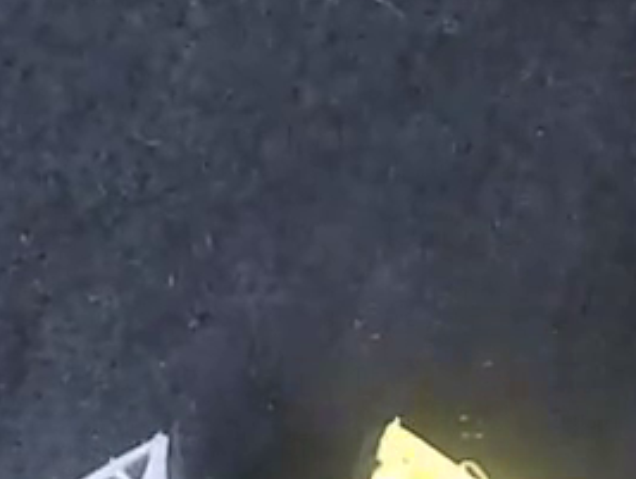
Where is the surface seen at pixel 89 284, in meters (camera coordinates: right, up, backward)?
(-0.029, -0.006, -0.135)

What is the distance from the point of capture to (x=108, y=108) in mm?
137

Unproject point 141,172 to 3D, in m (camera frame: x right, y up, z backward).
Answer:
(-0.022, 0.008, -0.137)

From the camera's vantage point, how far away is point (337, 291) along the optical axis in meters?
0.138

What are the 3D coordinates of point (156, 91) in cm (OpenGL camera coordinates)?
(-2.0, 1.9, -13.8)

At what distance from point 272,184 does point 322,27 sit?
21mm

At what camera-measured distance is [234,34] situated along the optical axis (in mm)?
139

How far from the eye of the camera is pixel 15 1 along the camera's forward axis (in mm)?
137

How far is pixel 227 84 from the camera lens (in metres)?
0.139

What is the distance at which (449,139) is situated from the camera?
14.0 centimetres

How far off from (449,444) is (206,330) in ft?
0.113

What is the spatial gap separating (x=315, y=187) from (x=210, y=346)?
2.4 cm

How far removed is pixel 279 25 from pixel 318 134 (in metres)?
0.015

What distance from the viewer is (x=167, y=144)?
13.8cm

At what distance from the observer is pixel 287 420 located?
0.136m

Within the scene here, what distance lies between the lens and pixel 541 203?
0.462 feet
